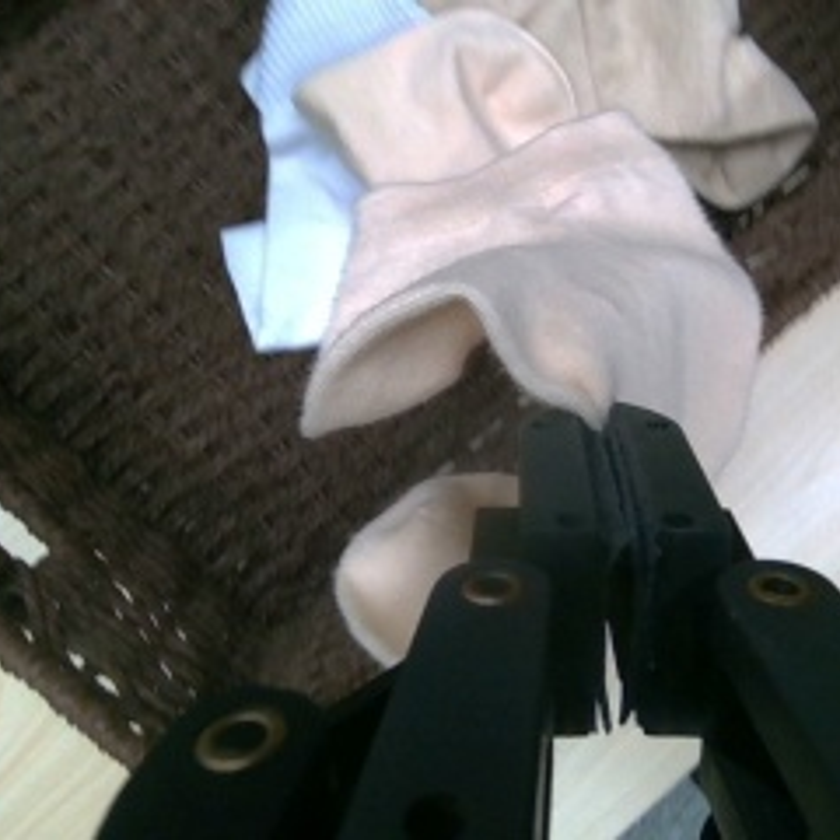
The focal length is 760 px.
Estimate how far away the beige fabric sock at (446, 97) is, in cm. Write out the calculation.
Physical size ≈ 8.1 cm
Edge pixels: (343, 147), (545, 50)
Apparent size = sqrt((545 - 343)^2 + (147 - 50)^2) = 224 px
Distance from the camera = focal length * physical size / apparent size = 760 * 8.1 / 224 = 27.5 cm
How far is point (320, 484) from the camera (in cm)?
31.5
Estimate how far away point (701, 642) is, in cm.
8.2
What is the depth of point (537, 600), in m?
0.070
